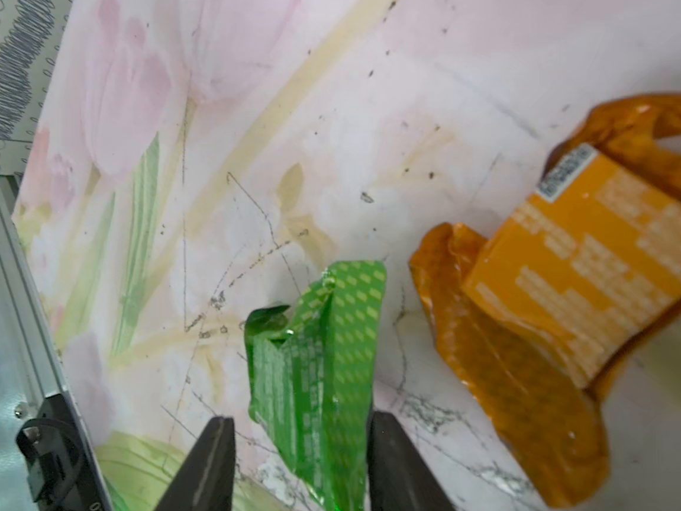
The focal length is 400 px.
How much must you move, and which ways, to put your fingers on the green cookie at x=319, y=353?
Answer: 0.6 cm to the right, 0.4 cm up, 2.1 cm forward
